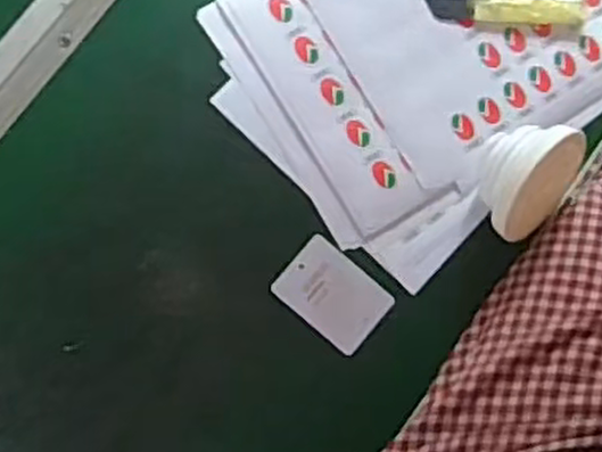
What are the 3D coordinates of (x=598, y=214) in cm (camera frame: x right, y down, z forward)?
(19.9, -0.8, 55.3)

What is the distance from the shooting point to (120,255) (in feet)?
1.772

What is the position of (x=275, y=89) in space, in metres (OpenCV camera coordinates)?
(-0.017, -0.091, 0.563)

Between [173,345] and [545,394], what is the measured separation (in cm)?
23.6

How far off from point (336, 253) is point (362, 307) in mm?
40

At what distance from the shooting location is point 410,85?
570 millimetres

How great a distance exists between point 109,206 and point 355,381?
196 millimetres

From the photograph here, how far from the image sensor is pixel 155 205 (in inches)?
21.53

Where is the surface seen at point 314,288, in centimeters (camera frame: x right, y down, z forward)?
(0.9, 4.1, 55.2)

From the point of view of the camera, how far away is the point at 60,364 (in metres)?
0.533

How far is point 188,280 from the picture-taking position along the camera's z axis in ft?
1.793

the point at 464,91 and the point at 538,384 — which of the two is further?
the point at 464,91

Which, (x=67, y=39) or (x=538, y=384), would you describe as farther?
(x=67, y=39)

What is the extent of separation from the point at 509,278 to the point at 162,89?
0.861 feet

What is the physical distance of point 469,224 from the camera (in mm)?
566

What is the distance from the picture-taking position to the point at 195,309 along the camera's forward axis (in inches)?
21.46

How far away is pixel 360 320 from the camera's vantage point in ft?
1.817

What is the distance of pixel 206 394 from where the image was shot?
54.1cm

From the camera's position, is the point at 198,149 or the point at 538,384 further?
the point at 198,149

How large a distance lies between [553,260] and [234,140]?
225mm

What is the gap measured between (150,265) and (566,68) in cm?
31.7
